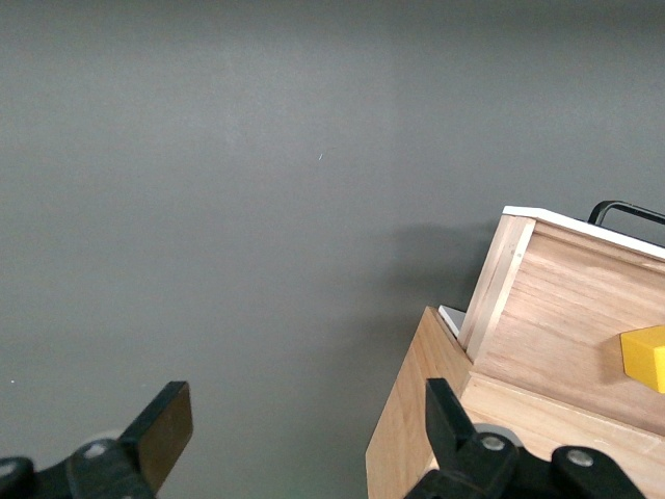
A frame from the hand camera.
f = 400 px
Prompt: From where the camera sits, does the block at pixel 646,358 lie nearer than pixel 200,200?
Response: yes

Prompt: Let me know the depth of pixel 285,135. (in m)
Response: I'd say 0.53 m.

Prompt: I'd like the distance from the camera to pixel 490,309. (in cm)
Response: Maybe 40 cm.

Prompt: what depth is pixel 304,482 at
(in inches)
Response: 25 in from the camera.

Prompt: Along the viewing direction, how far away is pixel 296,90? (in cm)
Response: Depth: 52 cm.

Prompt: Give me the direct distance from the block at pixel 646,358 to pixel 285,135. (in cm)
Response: Roughly 48 cm in a straight line.

